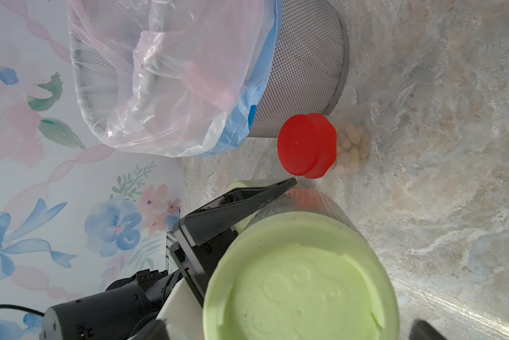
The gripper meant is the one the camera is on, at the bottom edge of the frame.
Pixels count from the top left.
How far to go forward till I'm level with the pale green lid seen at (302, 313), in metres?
Approx. 0.009 metres.
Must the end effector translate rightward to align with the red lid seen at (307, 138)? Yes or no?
yes
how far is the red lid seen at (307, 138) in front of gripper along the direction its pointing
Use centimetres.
Around 22.0 centimetres to go.
